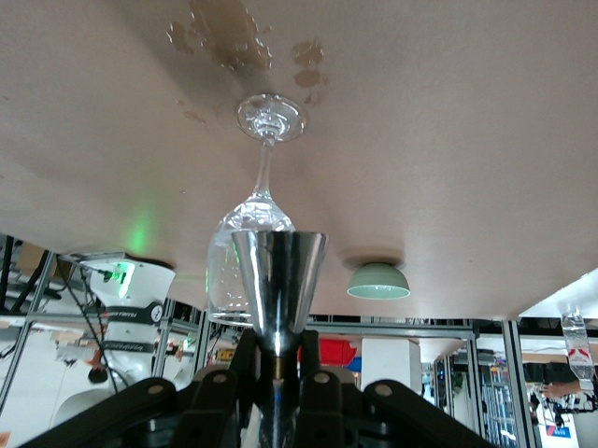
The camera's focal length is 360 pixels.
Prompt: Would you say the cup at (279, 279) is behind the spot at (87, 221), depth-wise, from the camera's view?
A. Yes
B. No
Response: B.

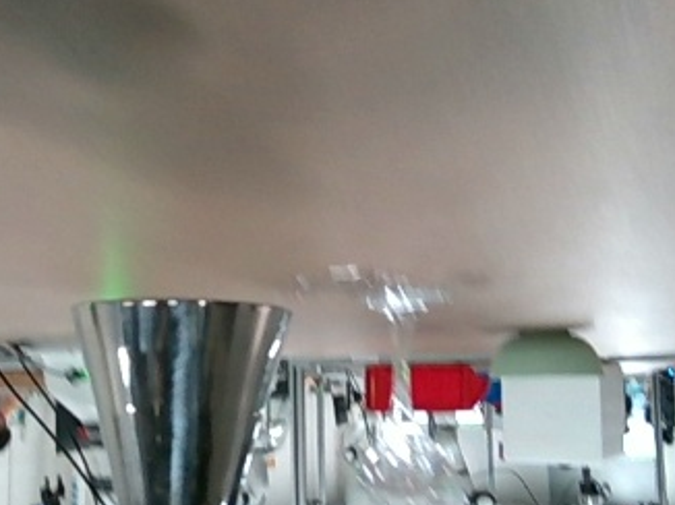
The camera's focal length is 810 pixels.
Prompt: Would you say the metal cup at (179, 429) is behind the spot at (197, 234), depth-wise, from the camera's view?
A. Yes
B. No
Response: B.

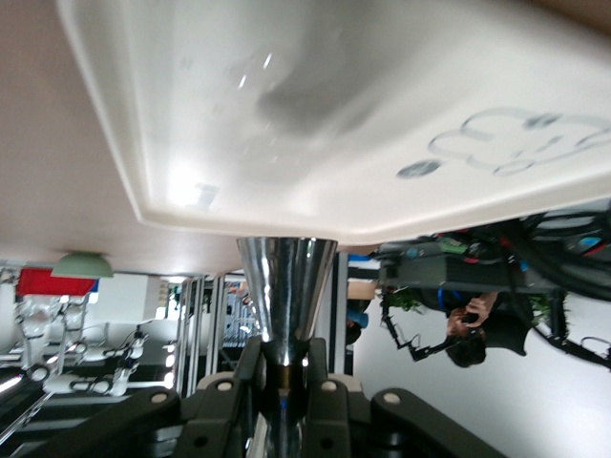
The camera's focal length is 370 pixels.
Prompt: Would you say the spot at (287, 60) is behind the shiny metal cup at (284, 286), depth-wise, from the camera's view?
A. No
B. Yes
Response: A.

